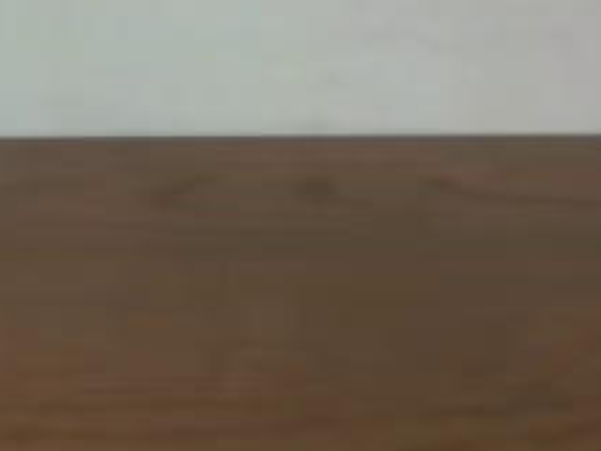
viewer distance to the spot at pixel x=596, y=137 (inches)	25.1
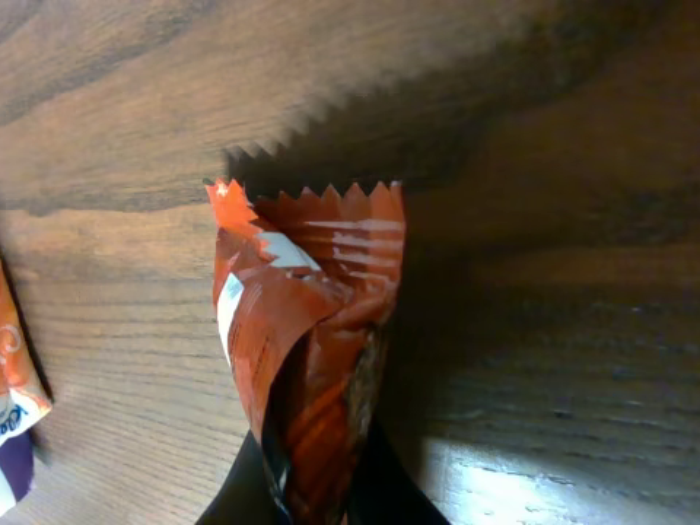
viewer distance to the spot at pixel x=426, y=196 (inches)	2.8
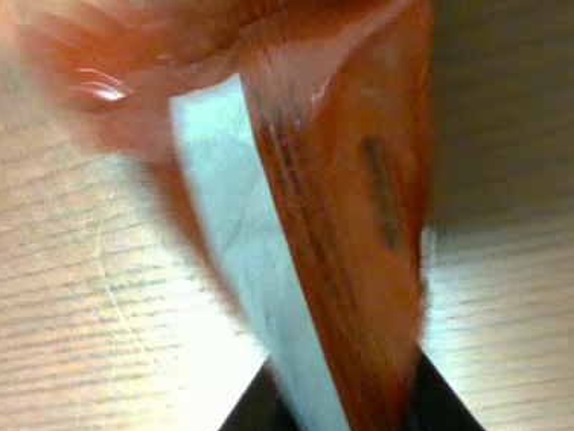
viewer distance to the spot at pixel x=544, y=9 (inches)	3.0
